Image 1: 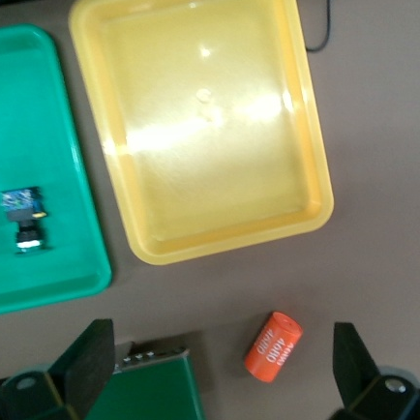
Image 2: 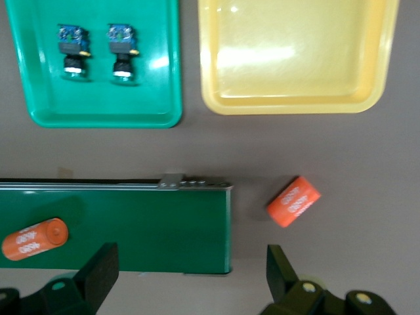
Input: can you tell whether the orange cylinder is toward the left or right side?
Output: left
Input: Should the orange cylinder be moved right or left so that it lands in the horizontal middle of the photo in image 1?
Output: left
